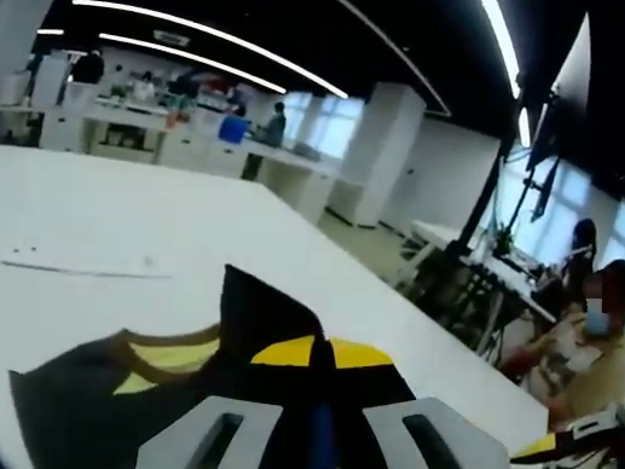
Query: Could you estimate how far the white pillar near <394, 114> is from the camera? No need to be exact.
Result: about 388 cm
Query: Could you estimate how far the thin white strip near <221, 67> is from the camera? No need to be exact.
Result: about 475 cm
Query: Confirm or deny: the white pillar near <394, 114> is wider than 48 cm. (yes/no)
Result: yes
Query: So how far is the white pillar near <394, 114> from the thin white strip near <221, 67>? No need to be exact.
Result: about 408 cm
